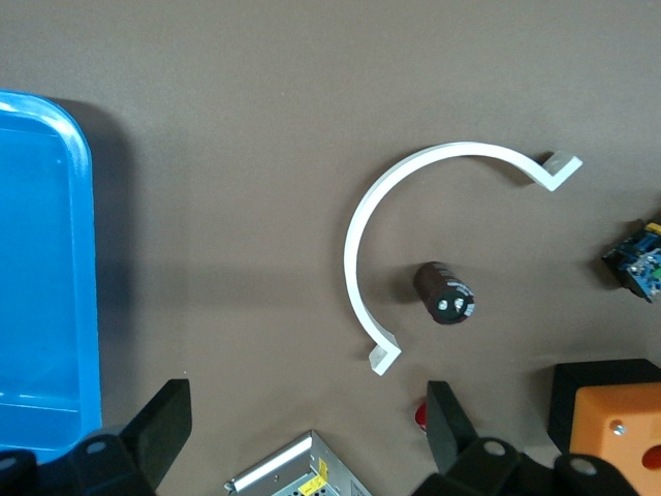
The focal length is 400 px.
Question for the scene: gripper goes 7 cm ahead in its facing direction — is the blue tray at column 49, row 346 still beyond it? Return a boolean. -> true
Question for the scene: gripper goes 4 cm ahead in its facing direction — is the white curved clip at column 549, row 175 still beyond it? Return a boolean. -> true
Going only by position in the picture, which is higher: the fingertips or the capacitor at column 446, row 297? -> the capacitor at column 446, row 297
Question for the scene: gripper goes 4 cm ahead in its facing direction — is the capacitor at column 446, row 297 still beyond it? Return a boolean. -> true
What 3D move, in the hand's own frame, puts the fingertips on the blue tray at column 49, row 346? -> left 21.1 cm, then down 2.3 cm, then forward 14.2 cm
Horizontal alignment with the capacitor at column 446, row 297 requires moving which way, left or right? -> right
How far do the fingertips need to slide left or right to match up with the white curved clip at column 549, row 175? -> right 14.8 cm
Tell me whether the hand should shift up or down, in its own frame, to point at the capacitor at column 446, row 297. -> up
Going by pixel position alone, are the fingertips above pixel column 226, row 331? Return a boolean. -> false
